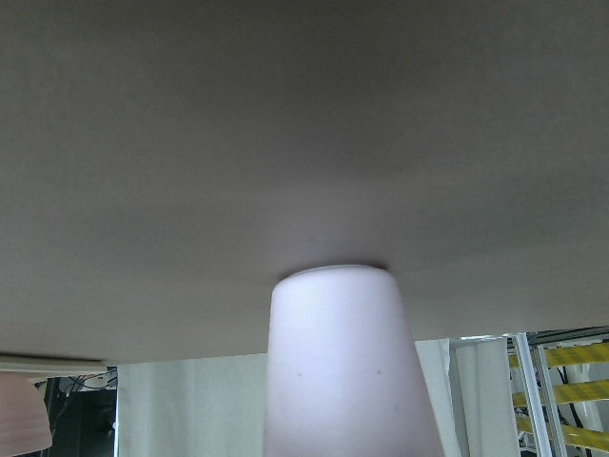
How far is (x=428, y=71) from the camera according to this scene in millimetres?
68

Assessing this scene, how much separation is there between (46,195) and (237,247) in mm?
62

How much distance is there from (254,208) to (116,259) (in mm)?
62

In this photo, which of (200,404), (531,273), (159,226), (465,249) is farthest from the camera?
(200,404)

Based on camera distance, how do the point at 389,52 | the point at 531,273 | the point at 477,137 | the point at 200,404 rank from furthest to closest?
the point at 200,404 → the point at 531,273 → the point at 477,137 → the point at 389,52

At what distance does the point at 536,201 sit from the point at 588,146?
3.3cm

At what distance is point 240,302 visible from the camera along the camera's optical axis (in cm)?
25.2

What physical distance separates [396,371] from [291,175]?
0.304 feet

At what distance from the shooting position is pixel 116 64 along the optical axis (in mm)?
61

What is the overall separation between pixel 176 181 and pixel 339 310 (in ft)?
0.29

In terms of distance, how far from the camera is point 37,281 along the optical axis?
170 millimetres

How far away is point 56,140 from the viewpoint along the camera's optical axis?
7.7cm

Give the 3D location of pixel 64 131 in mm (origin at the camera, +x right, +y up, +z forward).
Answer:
(-41, 17, 75)

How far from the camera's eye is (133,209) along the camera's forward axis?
0.11m

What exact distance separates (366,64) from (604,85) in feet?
0.14

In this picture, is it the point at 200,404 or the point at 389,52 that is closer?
the point at 389,52

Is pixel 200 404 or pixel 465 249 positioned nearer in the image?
pixel 465 249

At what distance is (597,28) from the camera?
0.06 m

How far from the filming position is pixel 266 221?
126 mm

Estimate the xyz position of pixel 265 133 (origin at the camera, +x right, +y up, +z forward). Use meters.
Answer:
(-0.007, 0.018, 0.081)

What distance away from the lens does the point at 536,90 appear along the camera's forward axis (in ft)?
0.24

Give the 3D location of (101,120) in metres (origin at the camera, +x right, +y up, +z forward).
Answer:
(-0.034, 0.018, 0.073)

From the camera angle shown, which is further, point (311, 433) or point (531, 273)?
point (531, 273)
